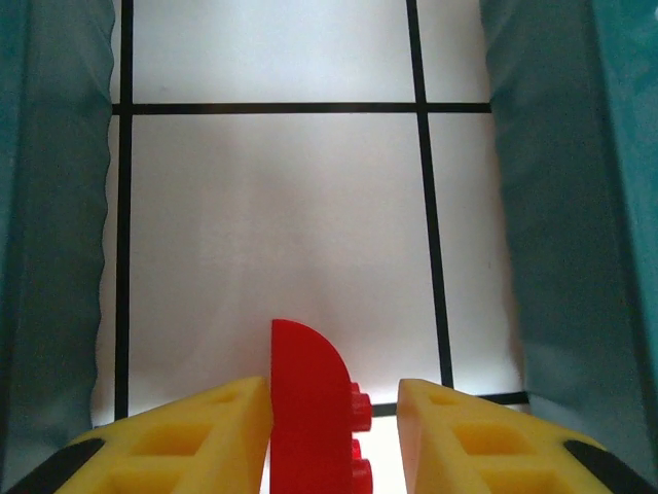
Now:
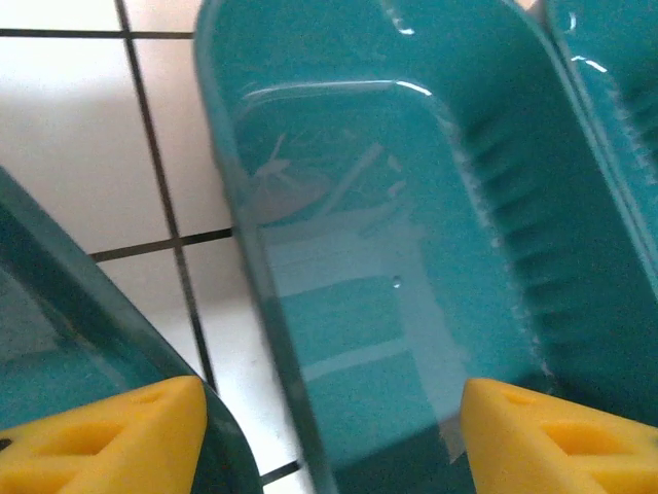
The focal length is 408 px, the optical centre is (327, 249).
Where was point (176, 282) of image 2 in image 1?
[416, 151]
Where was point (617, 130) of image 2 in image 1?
out of view
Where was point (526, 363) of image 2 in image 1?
out of view
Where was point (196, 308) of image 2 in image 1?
[434, 185]
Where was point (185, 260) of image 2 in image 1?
[429, 129]
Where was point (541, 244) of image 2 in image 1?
out of view
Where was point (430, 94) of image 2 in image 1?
out of view
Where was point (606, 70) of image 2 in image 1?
out of view
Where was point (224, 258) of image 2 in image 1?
[473, 136]
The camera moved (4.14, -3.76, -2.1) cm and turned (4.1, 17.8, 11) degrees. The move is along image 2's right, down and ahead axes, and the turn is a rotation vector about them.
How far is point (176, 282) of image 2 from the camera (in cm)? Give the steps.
Same point in image 1: (416, 151)
Lens distortion: small
Without the rotation = (416, 151) rotated by (-4.1, -17.8, -11) degrees = (271, 180)
Disparity in y = 180 − 282 = -102 px
Pixels from centre = 180 − 249 = -69 px
Depth = (focal length × move down − pixels from centre × move ahead) ÷ disparity = (408 × (-3.76) − (-69) × (-2.1)) ÷ (-102) = (-1534.08 − 144.9) ÷ (-102) = -1678.98 ÷ (-102) = 16.5 cm
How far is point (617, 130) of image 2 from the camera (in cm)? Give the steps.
Same point in image 1: out of view, so can't triangulate
Depth by eye ≈ 30.0 cm
